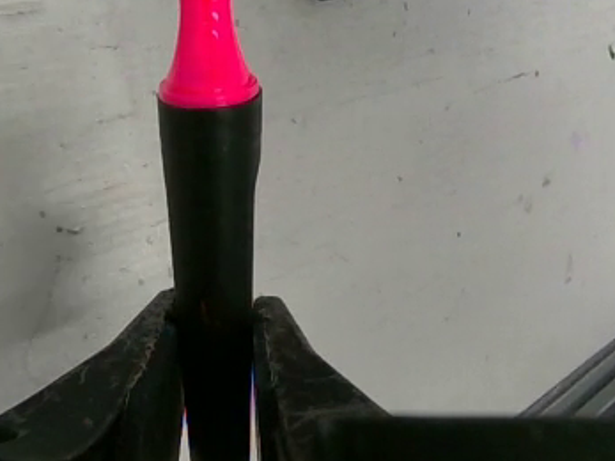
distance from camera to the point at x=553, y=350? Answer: 34.5 cm
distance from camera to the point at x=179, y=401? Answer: 9.4 cm
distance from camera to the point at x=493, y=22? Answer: 27.1 cm
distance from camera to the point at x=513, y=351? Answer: 32.1 cm
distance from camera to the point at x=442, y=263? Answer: 27.4 cm
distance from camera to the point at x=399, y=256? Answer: 25.7 cm
